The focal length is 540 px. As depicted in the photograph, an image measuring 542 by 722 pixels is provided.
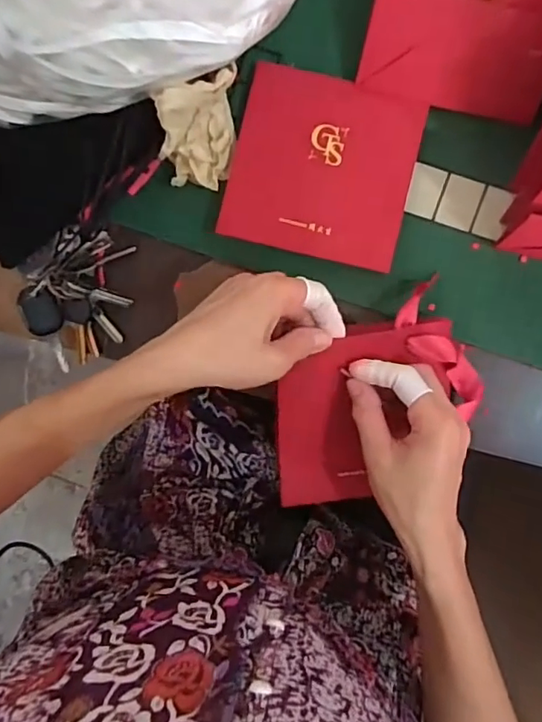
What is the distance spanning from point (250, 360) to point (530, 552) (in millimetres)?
563

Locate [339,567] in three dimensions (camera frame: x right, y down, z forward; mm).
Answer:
(62, 189, 494)

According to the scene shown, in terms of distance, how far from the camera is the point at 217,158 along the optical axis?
0.43 metres

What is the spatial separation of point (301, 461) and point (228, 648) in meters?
0.14

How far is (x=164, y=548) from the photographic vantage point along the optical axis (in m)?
0.49

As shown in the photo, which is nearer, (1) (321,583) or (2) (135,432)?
(1) (321,583)

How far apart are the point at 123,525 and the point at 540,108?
502 millimetres

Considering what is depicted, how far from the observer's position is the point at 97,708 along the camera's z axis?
0.26 m

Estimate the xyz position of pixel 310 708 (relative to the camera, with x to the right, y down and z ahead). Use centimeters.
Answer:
(2.3, 19.6, 30.6)

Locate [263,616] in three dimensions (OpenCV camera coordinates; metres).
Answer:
(-0.005, 0.172, 0.364)

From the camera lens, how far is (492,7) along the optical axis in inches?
14.81

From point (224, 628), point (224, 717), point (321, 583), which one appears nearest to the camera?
point (224, 717)

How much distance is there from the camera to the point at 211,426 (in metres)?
0.55

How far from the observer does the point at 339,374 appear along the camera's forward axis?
0.40m

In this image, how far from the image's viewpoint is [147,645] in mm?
306

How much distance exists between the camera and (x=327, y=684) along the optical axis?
33.5 centimetres

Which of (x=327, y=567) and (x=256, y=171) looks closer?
(x=256, y=171)

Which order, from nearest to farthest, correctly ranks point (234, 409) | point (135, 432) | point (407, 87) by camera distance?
1. point (407, 87)
2. point (234, 409)
3. point (135, 432)

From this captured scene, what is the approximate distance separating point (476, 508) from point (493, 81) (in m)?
0.56

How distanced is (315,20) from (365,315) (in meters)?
0.24

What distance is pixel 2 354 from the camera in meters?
1.00

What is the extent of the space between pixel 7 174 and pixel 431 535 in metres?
0.42
